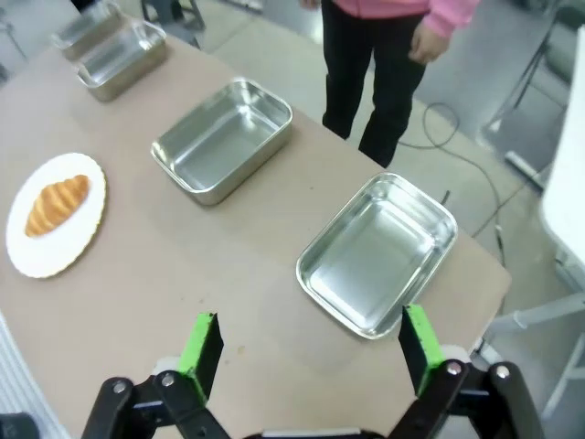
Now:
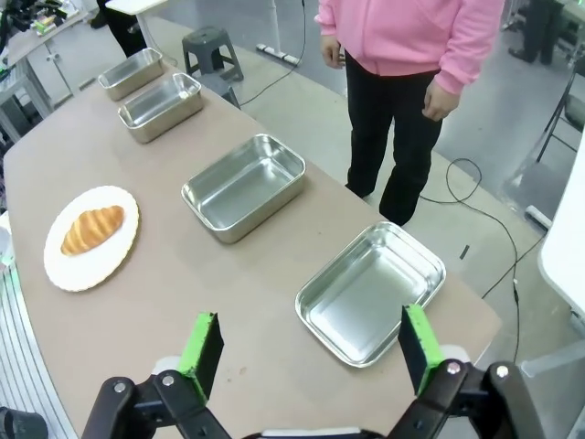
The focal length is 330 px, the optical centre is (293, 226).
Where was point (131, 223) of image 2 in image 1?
[97, 193]
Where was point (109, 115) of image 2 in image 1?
[66, 77]
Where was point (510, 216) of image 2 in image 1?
[489, 162]
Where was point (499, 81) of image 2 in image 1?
[474, 27]
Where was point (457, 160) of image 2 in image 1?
[433, 104]
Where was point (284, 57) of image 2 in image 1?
[248, 4]
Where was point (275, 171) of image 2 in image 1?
[255, 120]
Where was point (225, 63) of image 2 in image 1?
[185, 13]
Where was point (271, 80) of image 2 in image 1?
[236, 28]
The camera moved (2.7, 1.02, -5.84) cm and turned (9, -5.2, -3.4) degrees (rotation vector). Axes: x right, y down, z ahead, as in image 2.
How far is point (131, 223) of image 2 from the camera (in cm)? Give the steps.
Same point in image 1: (97, 193)
Lens distortion: too large to triangulate
Estimated depth: about 53.2 cm
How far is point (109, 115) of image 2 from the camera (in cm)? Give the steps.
Same point in image 1: (66, 77)
Lens distortion: too large to triangulate
Estimated depth: about 74.2 cm
